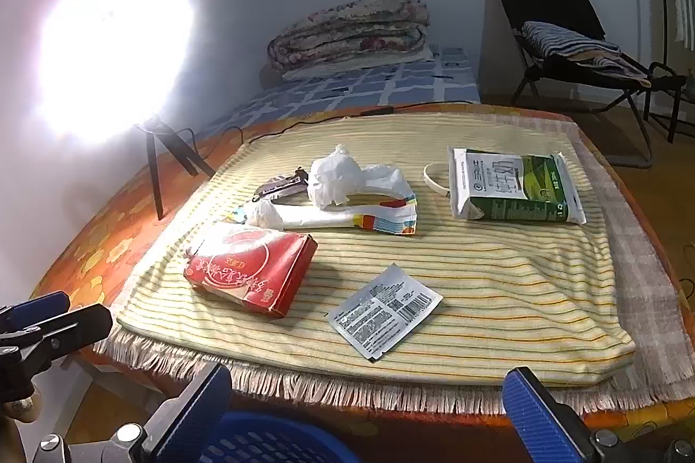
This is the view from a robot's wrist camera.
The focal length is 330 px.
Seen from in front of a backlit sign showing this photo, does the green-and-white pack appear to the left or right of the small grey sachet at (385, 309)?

Right

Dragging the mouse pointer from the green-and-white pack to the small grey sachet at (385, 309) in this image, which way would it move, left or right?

Left

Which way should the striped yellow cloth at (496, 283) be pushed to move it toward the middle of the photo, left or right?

Left

